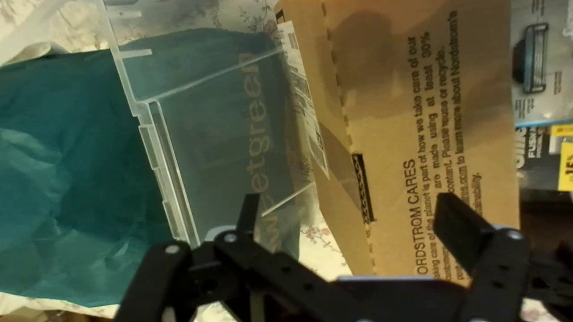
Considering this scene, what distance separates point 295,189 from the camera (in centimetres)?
49.7

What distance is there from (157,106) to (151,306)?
23.2 cm

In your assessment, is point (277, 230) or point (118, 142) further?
point (277, 230)

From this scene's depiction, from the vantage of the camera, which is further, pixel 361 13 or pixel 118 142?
pixel 118 142

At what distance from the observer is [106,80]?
0.992 feet

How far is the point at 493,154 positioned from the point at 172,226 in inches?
10.38

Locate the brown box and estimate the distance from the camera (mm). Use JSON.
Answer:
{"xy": [380, 138], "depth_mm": 203}

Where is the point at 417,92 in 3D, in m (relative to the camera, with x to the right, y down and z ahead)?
(0.076, -0.042, 0.192)

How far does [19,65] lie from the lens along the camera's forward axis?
0.31 meters

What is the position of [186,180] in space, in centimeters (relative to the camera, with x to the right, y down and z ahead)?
(-9.5, 1.6, 30.7)

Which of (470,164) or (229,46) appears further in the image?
(229,46)

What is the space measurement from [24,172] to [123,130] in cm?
8.0

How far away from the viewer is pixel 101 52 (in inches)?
12.94

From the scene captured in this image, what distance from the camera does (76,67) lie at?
30.4 centimetres

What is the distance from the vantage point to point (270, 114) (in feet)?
1.45

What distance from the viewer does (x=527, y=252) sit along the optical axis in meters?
0.10

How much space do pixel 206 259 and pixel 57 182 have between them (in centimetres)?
22.6

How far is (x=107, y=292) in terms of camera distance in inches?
12.67
